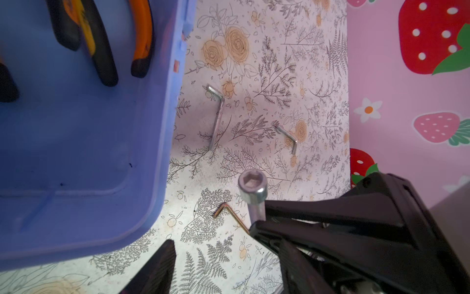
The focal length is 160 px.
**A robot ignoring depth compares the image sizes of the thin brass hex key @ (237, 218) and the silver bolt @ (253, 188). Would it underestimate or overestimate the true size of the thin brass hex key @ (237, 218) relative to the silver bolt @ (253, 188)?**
underestimate

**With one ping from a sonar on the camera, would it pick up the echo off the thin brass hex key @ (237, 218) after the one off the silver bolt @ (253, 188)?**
yes

